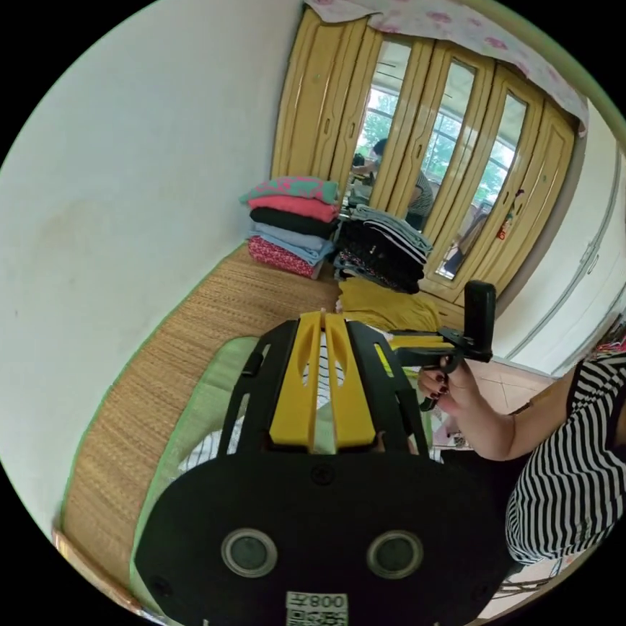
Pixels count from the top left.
Prompt: Give me the direct distance from the surface at column 310, row 293 to the surface at column 423, row 325. Give it in centimetres. Use a full sentence.
Response: The distance from the surface at column 310, row 293 to the surface at column 423, row 325 is 52.4cm.

Prompt: Tell me how far into the scene the surface at column 280, row 417 sits, measured from the camera. Give it in centimetres. Use a full sentence.
Response: The camera is separated from the surface at column 280, row 417 by 6.7cm.

Prompt: Tell me the distance between the surface at column 305, row 205 and the surface at column 249, row 280. Give it in centimetres. Use a full sentence.
Response: In the real scene, the surface at column 305, row 205 and the surface at column 249, row 280 are separated by 44.9cm, point to point.

Prompt: Tell which is farther away: the surface at column 423, row 325 or the surface at column 212, row 290. Use a full sentence.
Response: Out of the surface at column 423, row 325 and the surface at column 212, row 290, the one further from the camera is the surface at column 212, row 290.

